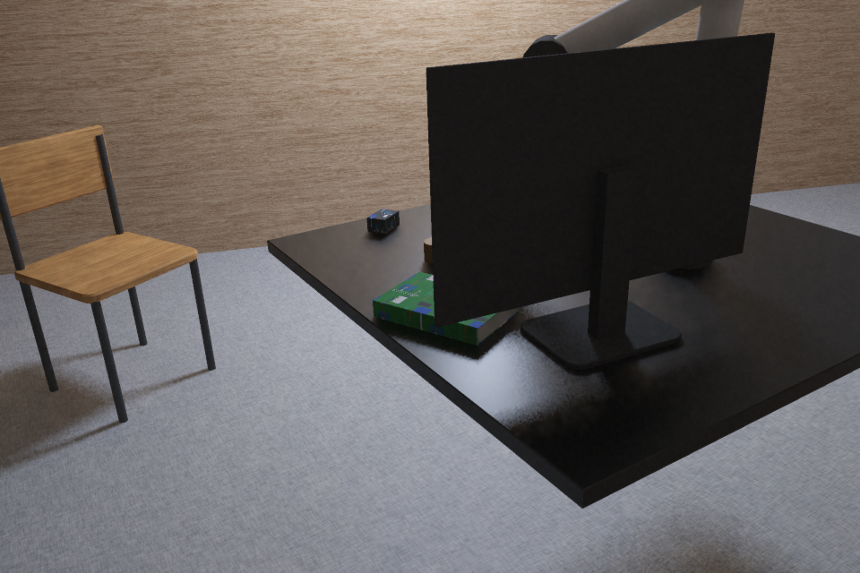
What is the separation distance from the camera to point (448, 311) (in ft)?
3.534

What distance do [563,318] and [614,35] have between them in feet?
1.717

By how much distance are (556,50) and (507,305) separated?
54.1 centimetres

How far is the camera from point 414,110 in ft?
12.305

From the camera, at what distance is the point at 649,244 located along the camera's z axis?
47.15 inches

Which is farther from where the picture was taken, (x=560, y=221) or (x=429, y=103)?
(x=560, y=221)

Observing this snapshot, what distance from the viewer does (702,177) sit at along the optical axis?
1.193m

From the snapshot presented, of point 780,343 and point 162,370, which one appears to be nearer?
point 780,343

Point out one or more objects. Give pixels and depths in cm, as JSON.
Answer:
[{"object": "monitor", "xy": [590, 183], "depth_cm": 110.3}]

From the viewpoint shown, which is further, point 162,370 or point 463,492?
point 162,370

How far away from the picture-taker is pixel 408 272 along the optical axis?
1486mm

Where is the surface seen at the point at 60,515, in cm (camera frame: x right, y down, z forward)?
(-100.2, 62.0, 203.4)

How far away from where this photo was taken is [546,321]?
125.0 cm

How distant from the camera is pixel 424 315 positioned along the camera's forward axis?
1.245 meters

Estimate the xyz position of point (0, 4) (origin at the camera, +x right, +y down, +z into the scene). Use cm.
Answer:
(-182.2, -119.5, 318.4)

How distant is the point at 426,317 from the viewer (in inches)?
48.93

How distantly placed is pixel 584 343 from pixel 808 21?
369.0cm

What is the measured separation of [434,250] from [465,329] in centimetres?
21.6
